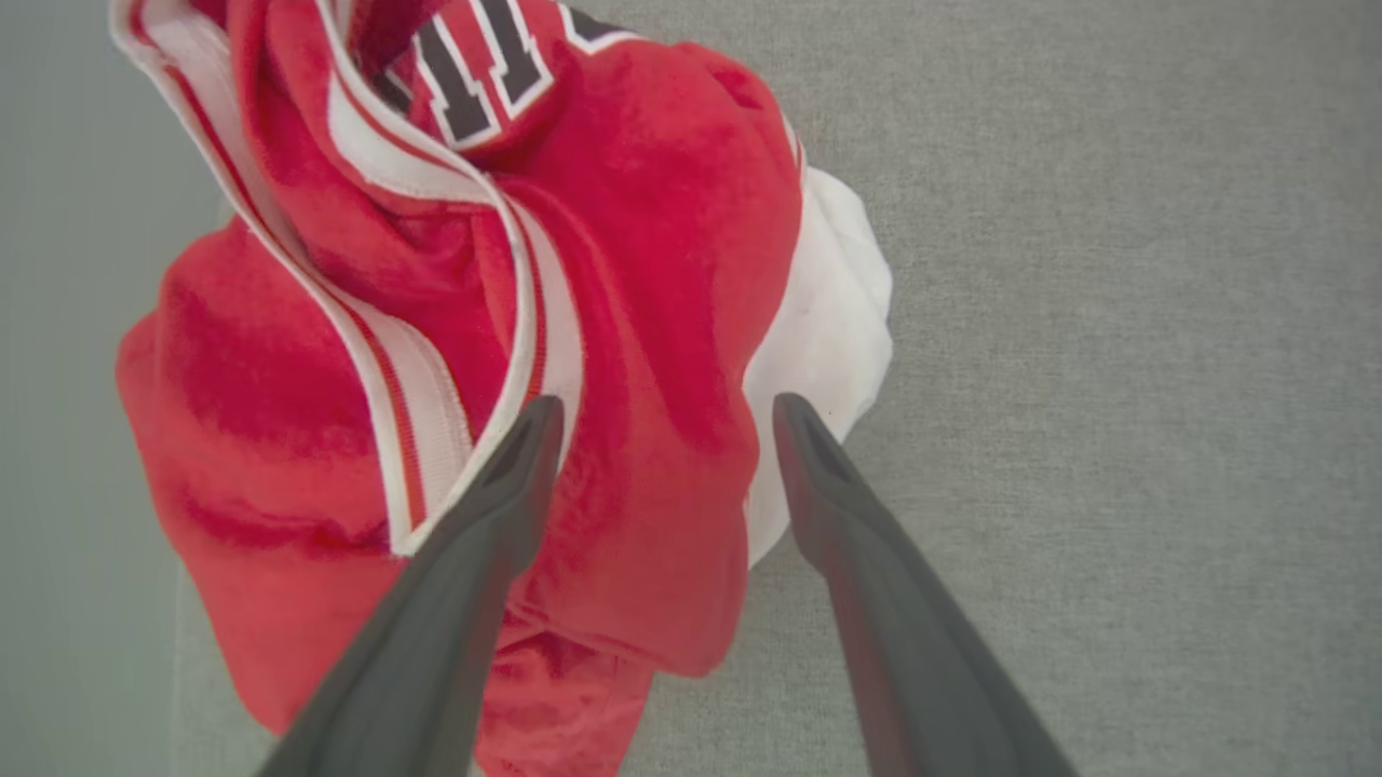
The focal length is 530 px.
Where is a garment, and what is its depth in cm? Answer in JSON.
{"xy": [540, 219], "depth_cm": 12.0}
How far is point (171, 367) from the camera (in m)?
0.139
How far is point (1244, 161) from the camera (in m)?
0.165
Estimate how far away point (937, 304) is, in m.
0.165
